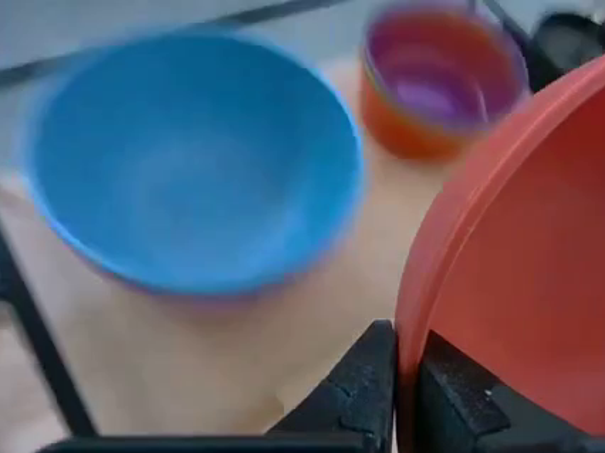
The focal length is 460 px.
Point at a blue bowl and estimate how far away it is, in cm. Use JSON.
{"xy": [192, 149], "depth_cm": 26.8}
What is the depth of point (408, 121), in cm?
30.5
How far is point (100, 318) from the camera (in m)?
0.26
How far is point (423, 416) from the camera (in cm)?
8.2
